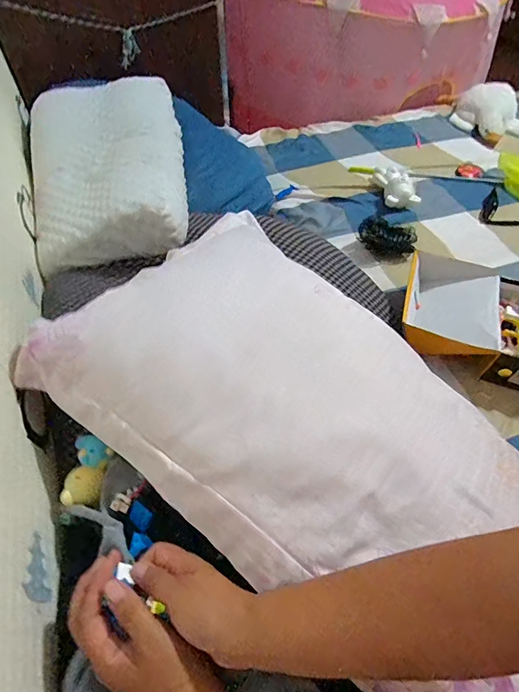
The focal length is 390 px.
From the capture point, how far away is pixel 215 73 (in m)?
1.130

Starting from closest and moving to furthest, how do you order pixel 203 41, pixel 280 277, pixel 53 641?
pixel 53 641 → pixel 280 277 → pixel 203 41

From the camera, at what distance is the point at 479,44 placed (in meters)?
1.283

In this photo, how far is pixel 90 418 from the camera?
1.393 feet

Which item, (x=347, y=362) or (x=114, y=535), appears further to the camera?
(x=347, y=362)

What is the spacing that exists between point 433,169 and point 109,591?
119.6 cm

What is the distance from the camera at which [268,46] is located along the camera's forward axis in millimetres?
1375

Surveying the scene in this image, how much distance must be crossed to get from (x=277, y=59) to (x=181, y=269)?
4.195 ft

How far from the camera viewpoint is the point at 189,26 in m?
1.033

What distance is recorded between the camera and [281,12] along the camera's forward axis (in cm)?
121.9

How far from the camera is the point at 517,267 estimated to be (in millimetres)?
842

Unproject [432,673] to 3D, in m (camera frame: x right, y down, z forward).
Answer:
(0.115, 0.219, 0.262)

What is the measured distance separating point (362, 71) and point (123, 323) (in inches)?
49.59

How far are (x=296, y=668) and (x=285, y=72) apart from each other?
1673mm

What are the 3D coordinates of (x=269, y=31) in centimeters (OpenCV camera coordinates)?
(3.3, -105.5, 131.6)

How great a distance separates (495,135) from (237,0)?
3.097ft

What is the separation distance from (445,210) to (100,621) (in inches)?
40.83

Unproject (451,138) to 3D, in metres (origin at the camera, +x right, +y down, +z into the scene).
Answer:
(0.576, -0.621, 1.176)

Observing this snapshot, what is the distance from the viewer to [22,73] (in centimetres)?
93.8

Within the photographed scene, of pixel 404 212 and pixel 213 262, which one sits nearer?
pixel 213 262

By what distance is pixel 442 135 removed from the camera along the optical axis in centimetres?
119.1

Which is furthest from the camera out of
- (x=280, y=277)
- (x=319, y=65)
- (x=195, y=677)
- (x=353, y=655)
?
(x=319, y=65)

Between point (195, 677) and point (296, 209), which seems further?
point (296, 209)
